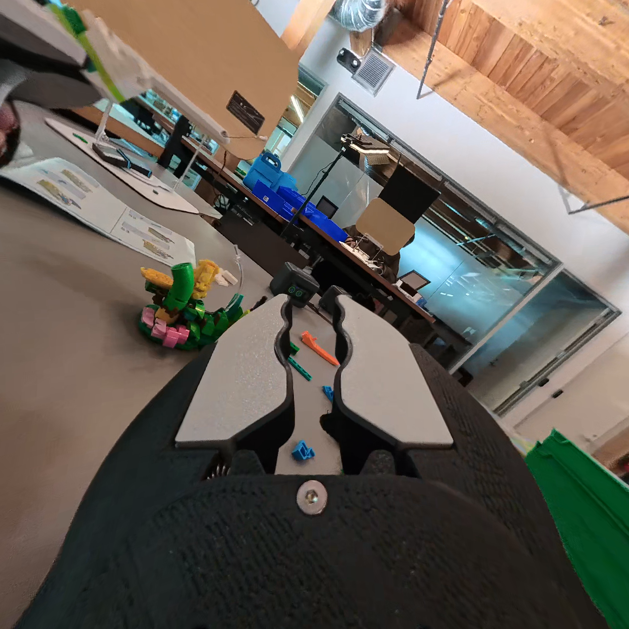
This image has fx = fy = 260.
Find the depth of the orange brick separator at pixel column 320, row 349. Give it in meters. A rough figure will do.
0.39
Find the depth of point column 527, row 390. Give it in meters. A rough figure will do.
3.73
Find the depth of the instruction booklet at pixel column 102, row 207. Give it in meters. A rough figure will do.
0.31
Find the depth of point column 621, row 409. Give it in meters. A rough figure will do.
3.56
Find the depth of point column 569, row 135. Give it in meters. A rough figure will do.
3.07
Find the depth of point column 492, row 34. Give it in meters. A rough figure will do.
2.72
